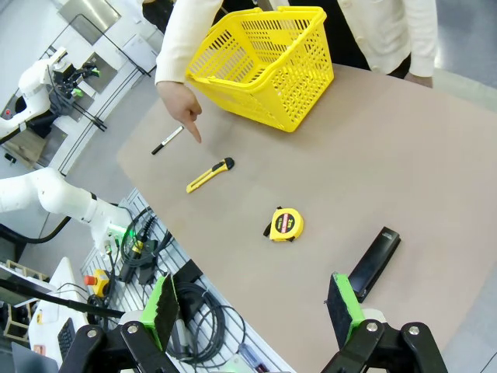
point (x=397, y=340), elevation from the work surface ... 0.338 metres
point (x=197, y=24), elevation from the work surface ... 0.269 metres
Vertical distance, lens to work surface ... 0.455 metres
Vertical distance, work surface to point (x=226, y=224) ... 0.000 metres
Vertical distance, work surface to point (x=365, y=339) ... 0.350 metres
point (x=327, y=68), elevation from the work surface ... 0.055 metres
